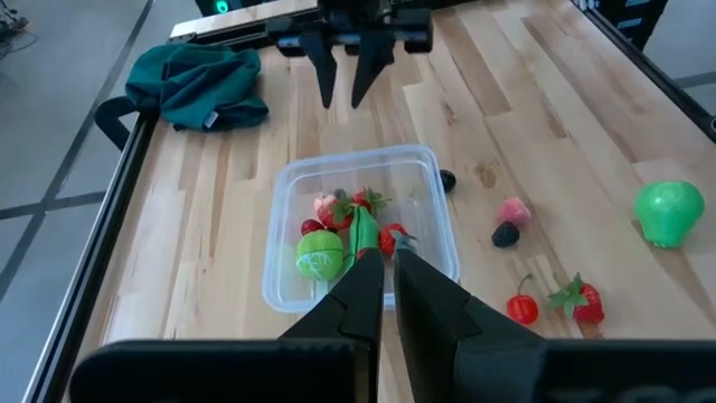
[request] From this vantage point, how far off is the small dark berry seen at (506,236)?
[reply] 358 mm
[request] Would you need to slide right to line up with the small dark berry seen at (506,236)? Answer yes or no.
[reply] yes
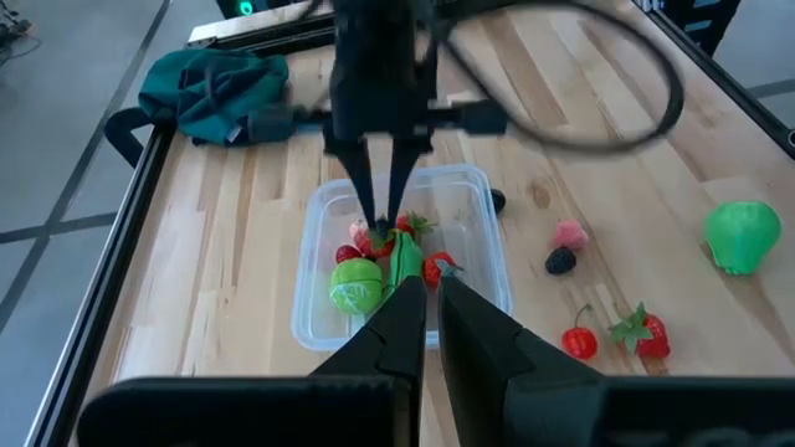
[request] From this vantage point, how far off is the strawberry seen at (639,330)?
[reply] 312 mm
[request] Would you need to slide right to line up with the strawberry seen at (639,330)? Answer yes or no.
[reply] yes
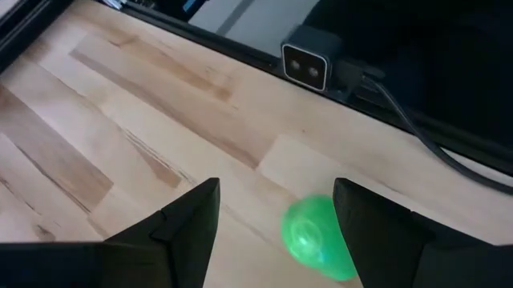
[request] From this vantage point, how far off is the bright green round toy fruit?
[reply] 158 mm
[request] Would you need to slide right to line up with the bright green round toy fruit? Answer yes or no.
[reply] yes
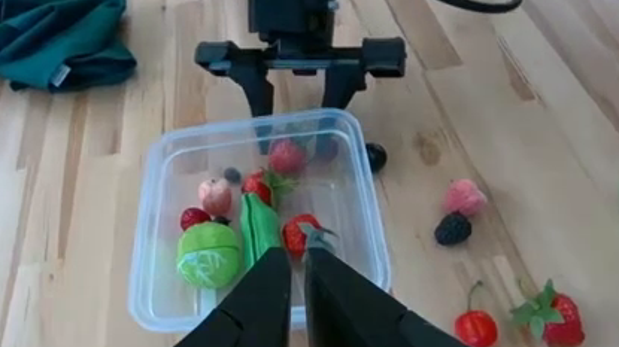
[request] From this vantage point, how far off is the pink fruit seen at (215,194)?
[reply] 418 mm
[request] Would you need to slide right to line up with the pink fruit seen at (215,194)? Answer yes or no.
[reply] no
